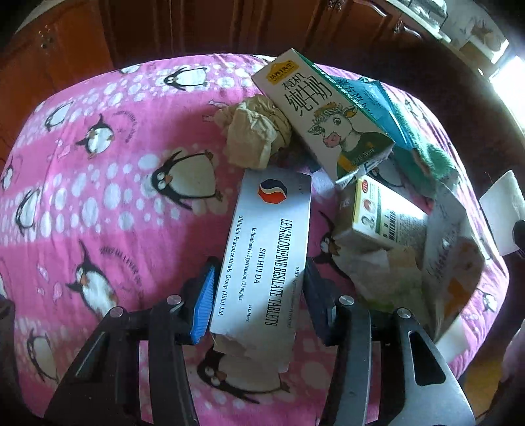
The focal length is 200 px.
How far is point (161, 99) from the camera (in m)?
0.17
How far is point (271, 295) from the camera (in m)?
0.10
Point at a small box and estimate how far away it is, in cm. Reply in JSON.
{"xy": [256, 308], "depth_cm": 9.6}
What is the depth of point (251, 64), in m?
0.21
